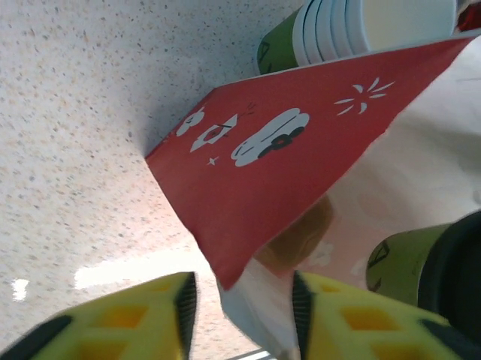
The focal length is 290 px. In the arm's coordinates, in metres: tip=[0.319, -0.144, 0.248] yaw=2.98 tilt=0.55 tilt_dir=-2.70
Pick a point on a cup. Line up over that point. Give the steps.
Cup: at (389, 24)
Where the gripper would land: (143, 177)
Offset right in the image ≈ 0.138 m
Offset up in the image ≈ 0.117 m
Image right, in the arm's axes = (cos(yaw), sin(yaw)) = (cos(2.98), sin(2.98)) = (-0.987, 0.161)
Image up, in the arm's axes = (-sin(yaw), cos(yaw)) = (-0.161, -0.987)
Move = offset right · image right + offset up · image up = 0.138 · (-0.987, 0.161) + 0.117 · (-0.161, -0.987) = (-0.155, -0.093) m
Goal = tip + move = (0.319, -0.144) + (-0.155, -0.093) = (0.164, -0.237) m
Length of the move = √((-0.155)² + (-0.093)²) = 0.181 m
Lined up already (within 0.02 m)? 0.181 ≥ 0.02, so no
